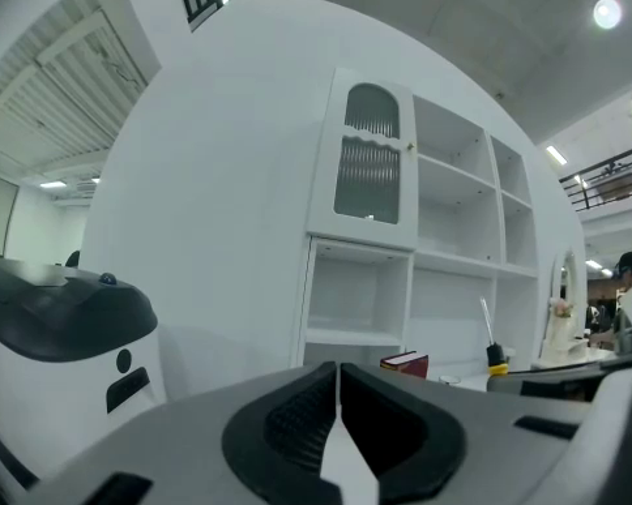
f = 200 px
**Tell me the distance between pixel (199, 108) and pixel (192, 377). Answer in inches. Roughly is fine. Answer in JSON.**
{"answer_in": 50}

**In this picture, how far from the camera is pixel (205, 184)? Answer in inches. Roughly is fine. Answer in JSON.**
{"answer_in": 31}

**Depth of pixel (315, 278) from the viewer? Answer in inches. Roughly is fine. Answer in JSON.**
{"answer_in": 29}

